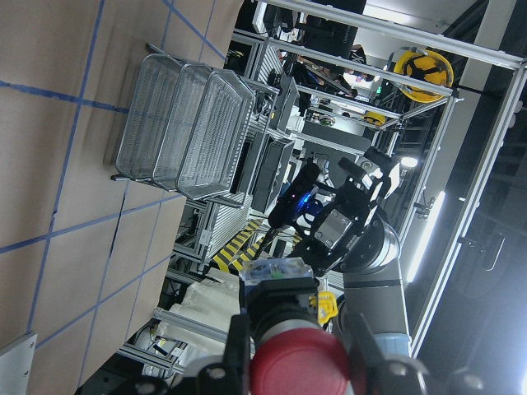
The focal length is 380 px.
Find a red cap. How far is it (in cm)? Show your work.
Location: (302, 361)
Edges: (251, 361), (347, 361)
Size in the image = 347 − 251 = 96 px
Physical size ≈ 3.4 cm
Distance from the camera = focal length × physical size ÷ size in the image = 380 × 3.4 ÷ 96 = 13.5 cm
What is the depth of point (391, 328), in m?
0.455
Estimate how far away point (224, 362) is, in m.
0.118
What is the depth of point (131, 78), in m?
0.757
